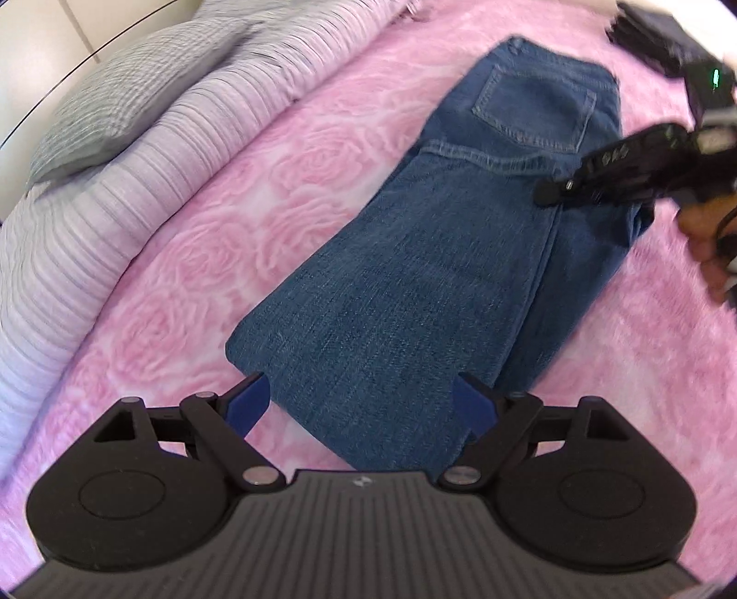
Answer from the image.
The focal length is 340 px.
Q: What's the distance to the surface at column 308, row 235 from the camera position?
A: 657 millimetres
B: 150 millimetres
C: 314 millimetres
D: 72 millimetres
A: C
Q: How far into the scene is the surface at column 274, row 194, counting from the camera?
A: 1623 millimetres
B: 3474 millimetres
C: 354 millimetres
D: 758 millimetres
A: C
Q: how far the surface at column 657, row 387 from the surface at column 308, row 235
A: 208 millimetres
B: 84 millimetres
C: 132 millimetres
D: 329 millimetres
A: D
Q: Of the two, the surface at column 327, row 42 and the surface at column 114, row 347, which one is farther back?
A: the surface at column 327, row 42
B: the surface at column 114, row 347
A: A
